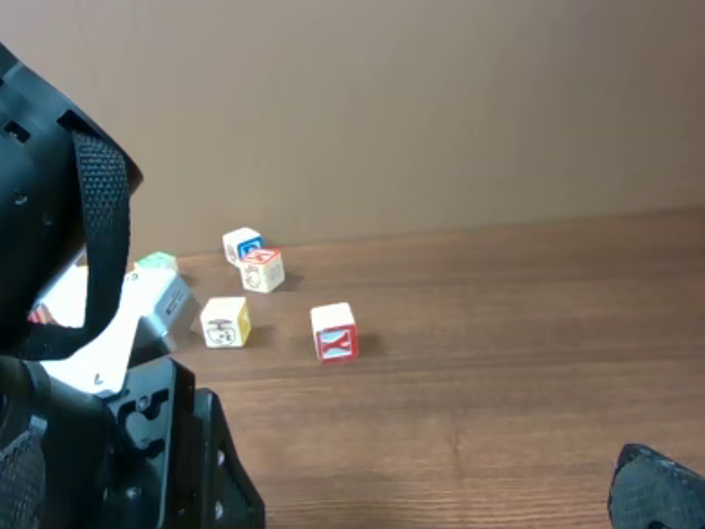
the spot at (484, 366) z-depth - 422 millimeters
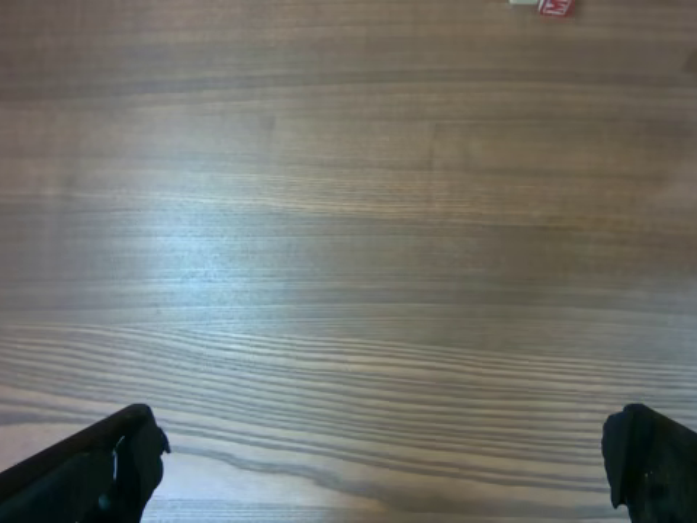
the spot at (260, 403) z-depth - 453 millimeters
